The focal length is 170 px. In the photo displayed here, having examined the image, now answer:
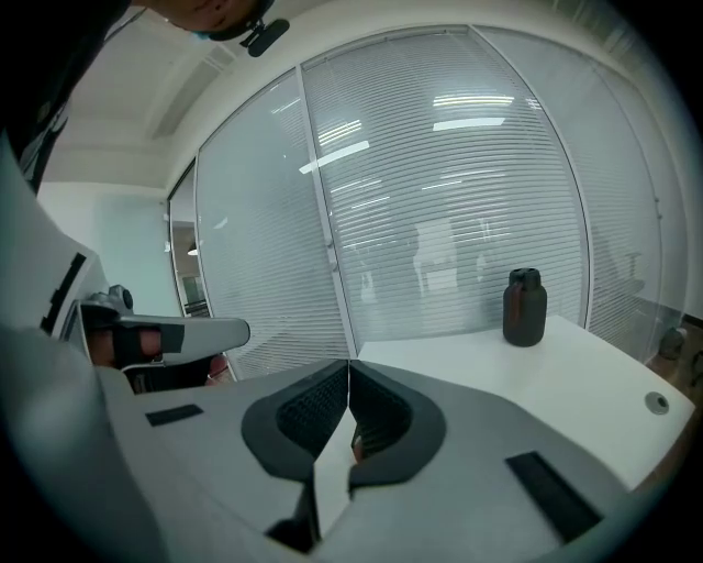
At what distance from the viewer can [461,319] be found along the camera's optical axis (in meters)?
0.528

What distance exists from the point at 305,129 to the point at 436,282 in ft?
2.899

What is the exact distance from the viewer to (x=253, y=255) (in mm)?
810

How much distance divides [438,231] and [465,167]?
0.833 feet

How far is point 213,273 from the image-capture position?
38.53 inches

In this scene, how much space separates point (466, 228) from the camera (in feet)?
1.586

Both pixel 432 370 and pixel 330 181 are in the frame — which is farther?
pixel 330 181

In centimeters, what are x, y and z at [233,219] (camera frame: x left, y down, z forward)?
(70.6, -35.2, 83.4)

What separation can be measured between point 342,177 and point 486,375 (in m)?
0.802

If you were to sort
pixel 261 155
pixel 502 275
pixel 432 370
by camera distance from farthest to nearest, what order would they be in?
1. pixel 261 155
2. pixel 502 275
3. pixel 432 370

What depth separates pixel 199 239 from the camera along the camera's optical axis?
3.321 feet

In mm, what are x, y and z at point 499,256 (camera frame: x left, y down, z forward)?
(-502, -75, 456)

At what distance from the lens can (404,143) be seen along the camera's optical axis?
50.0 centimetres

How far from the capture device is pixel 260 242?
0.779m

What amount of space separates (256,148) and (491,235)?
120.2 cm

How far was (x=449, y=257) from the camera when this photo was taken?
517 mm

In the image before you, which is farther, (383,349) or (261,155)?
(261,155)

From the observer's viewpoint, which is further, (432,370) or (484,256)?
(484,256)

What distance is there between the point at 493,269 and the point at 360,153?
65.1cm

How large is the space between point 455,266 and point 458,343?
26.3 centimetres

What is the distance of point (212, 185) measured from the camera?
89.0 cm

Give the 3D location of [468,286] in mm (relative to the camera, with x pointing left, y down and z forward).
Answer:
(-403, 27, 508)

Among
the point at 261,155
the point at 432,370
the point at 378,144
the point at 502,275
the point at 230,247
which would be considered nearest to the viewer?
the point at 432,370
